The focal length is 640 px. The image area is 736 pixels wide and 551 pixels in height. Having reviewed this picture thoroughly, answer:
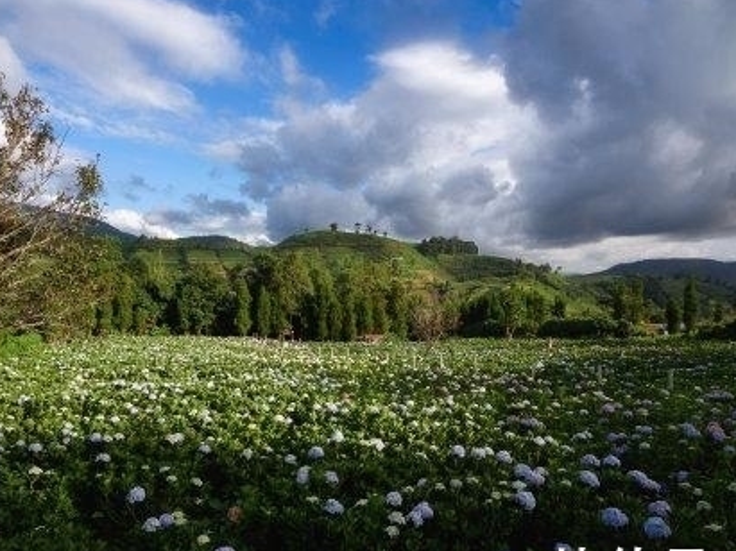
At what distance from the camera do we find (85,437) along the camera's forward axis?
1351 centimetres

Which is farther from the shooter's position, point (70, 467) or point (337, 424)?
point (337, 424)

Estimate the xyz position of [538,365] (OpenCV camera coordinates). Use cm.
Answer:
(743, 397, 2837)

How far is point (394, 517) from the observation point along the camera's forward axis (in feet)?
27.6

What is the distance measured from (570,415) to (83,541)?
11379mm

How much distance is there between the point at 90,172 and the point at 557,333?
73045mm

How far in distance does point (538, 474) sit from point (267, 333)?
2783 inches

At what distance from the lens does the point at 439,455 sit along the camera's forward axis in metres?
12.0

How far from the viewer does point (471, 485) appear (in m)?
9.87

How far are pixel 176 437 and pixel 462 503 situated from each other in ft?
21.1

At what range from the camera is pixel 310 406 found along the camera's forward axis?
55.6 ft

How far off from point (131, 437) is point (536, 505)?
8.53 m

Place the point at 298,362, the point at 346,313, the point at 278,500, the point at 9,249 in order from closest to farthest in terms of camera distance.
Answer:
the point at 278,500 → the point at 9,249 → the point at 298,362 → the point at 346,313

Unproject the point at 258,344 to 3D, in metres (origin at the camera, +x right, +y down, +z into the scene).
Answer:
(-9.35, 5.90, 54.19)

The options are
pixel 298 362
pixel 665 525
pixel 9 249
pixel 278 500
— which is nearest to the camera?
pixel 665 525

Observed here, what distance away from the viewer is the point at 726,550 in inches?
294

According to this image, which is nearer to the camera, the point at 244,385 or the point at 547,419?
the point at 547,419

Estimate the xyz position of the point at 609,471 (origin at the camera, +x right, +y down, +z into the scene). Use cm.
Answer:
(381, 310, 1029)

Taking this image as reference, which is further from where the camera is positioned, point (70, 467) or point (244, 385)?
point (244, 385)

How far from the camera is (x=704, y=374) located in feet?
81.5

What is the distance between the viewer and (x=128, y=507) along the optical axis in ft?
32.8

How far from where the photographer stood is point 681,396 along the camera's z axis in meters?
18.4

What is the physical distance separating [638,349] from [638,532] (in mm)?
35422
